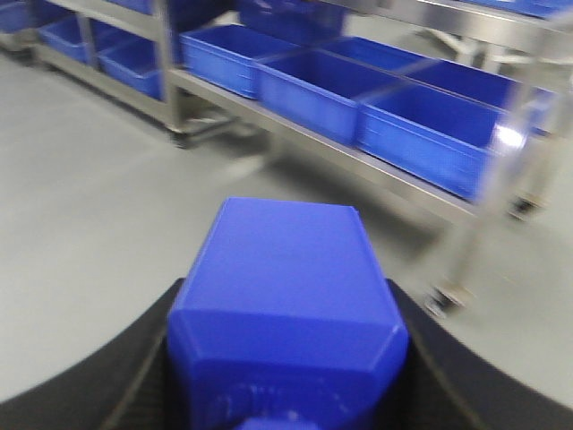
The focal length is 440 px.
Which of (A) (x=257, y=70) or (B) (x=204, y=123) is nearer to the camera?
(A) (x=257, y=70)

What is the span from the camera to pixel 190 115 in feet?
7.08

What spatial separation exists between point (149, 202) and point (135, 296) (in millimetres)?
508

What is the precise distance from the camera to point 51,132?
7.243 feet

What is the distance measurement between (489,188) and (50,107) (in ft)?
7.43

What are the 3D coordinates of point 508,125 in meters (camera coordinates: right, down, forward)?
(0.518, -0.172, 1.039)

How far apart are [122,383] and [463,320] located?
148.2cm

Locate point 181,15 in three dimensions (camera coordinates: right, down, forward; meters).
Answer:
(-0.449, -0.790, 1.916)

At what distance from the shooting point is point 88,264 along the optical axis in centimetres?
148.6

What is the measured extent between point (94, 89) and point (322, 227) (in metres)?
2.86

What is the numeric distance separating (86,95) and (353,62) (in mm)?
1662

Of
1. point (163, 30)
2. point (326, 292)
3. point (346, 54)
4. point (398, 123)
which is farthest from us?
point (346, 54)

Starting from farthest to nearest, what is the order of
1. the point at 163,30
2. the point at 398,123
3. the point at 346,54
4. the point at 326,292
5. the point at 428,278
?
the point at 346,54 → the point at 163,30 → the point at 428,278 → the point at 398,123 → the point at 326,292

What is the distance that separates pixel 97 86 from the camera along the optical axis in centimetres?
246.3

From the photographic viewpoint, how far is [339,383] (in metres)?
0.09

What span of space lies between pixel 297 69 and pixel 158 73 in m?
0.75

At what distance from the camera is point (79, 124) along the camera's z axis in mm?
2287

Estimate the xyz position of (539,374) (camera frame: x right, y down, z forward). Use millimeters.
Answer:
(708, 491, 1250)

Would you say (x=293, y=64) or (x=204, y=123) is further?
(x=204, y=123)

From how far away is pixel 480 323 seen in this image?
1.39 meters

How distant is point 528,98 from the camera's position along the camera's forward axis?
3.291ft

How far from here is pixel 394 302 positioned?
0.342 feet

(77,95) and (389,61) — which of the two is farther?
(77,95)
